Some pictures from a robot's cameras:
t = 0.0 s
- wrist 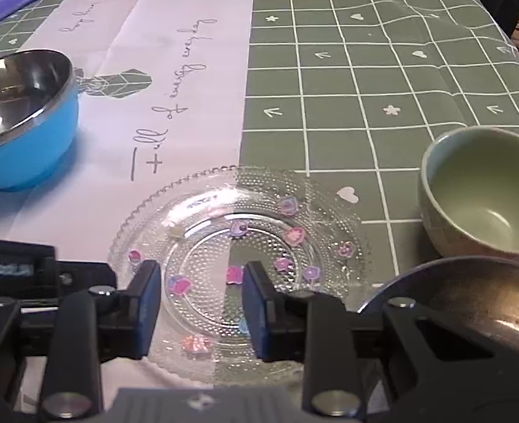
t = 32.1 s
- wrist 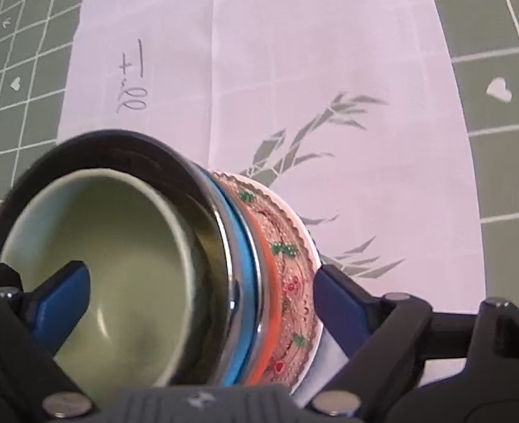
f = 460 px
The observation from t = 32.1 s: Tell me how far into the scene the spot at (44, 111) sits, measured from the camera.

Roughly 36.2 centimeters.

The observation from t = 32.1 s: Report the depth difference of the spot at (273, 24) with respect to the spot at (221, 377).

15.1 centimeters behind.

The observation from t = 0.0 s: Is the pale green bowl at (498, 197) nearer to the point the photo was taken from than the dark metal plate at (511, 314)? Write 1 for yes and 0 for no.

0

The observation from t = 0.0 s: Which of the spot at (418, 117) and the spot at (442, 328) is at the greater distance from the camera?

The spot at (418, 117) is further away.

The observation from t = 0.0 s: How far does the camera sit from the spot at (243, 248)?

Maybe 27.8 centimeters.

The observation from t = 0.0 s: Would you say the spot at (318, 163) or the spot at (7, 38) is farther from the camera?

The spot at (7, 38) lies farther out.

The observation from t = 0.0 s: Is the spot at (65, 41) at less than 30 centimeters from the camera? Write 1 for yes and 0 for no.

0

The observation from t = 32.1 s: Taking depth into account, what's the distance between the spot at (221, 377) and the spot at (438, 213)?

Approximately 14.6 centimeters.

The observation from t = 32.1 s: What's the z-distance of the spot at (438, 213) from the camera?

22.9 centimeters.

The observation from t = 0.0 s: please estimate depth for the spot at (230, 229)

About 28.8 centimeters.

